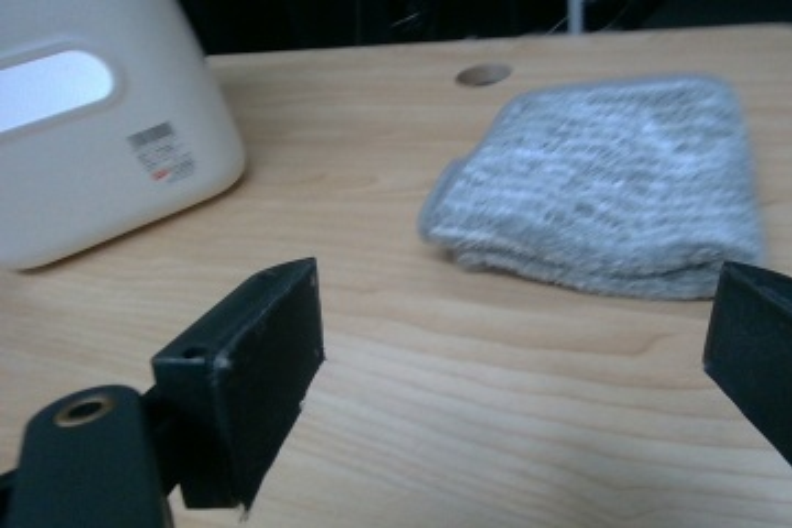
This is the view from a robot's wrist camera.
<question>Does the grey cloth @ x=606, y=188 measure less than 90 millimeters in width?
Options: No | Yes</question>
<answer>No</answer>
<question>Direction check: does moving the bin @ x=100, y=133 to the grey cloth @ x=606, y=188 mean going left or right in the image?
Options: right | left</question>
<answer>right</answer>
